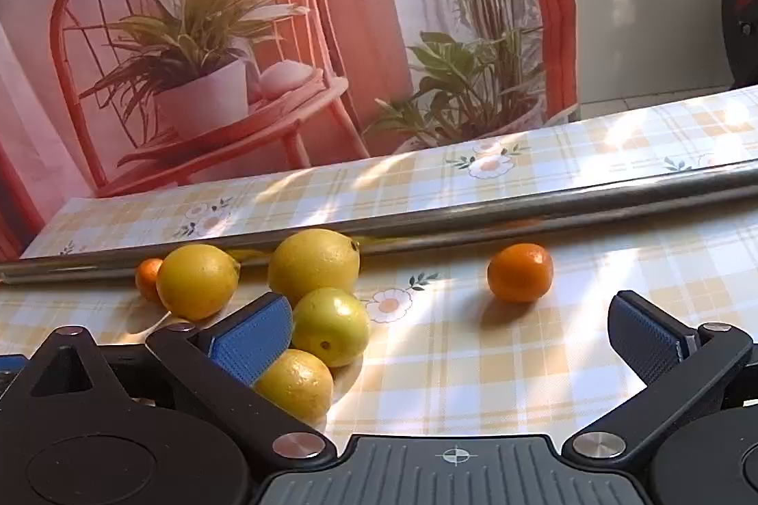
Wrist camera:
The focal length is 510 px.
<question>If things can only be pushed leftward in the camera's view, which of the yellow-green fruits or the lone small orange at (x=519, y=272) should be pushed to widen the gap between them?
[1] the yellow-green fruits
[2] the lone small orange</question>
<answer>[1] the yellow-green fruits</answer>
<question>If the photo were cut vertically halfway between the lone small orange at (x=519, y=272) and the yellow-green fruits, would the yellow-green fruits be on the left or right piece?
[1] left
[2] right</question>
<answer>[1] left</answer>
